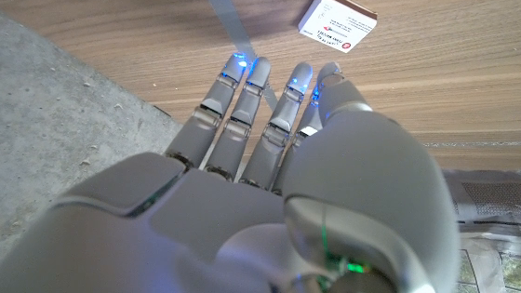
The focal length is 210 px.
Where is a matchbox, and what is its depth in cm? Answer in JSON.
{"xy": [338, 19], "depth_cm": 17.3}
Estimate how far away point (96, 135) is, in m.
0.284
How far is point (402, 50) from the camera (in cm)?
21.0
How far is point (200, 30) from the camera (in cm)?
20.4
